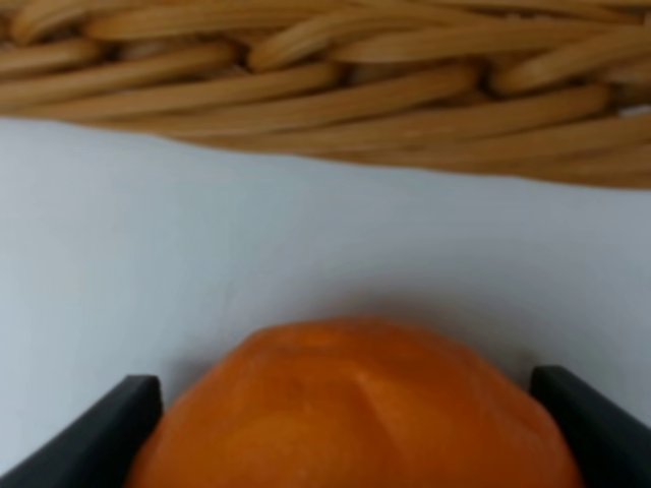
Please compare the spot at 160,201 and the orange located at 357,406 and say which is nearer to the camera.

Closer: the orange located at 357,406

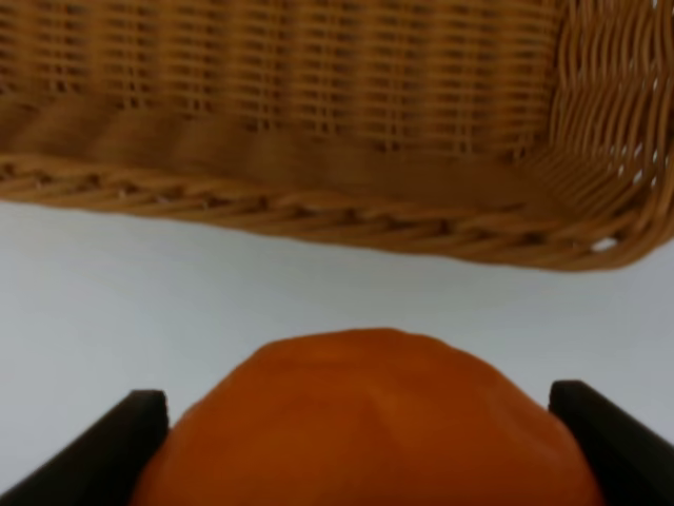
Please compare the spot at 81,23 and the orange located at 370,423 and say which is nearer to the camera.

Closer: the orange located at 370,423

